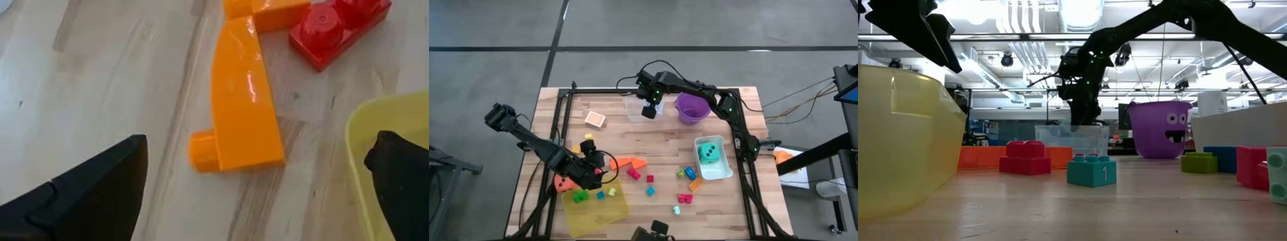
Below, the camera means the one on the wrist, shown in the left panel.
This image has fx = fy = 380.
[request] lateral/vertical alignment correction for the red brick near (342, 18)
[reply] 6.3 cm right; 1.4 cm up
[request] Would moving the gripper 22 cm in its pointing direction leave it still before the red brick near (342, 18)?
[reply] No
